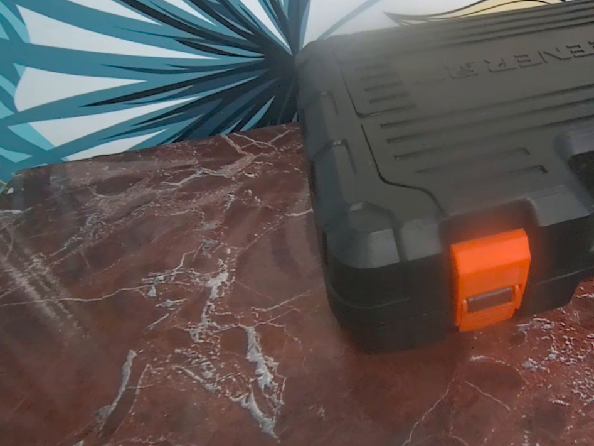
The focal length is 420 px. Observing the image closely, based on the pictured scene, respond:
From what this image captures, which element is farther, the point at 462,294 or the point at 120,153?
the point at 120,153

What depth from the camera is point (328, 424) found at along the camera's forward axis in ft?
0.671

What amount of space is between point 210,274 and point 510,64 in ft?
0.821

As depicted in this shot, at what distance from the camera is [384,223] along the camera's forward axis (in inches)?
7.24

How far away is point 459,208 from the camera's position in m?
0.179

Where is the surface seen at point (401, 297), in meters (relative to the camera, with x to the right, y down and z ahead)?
(0.046, 0.031, 0.182)

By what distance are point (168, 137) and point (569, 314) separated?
398 millimetres

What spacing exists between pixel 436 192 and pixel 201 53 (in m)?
0.305

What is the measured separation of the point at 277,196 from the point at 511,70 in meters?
0.199

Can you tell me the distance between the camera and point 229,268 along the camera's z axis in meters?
0.304

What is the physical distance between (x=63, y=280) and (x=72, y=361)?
0.074 metres

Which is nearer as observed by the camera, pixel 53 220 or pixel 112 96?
pixel 53 220

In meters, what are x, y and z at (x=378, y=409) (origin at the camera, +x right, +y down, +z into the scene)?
(0.040, 0.085, 0.202)

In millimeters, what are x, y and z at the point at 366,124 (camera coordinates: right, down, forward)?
(43, -55, 251)

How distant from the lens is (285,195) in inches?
13.97

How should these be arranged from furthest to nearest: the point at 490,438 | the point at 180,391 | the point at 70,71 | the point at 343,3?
the point at 70,71
the point at 343,3
the point at 180,391
the point at 490,438

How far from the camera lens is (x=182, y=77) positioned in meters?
0.437

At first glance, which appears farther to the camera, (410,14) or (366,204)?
(410,14)

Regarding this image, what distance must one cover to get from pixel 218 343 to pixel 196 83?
0.863 feet

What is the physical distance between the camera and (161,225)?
0.360 m

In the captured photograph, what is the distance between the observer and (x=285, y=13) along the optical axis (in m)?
0.404

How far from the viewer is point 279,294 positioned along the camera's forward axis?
0.903ft

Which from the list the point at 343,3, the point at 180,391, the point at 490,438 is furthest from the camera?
the point at 343,3
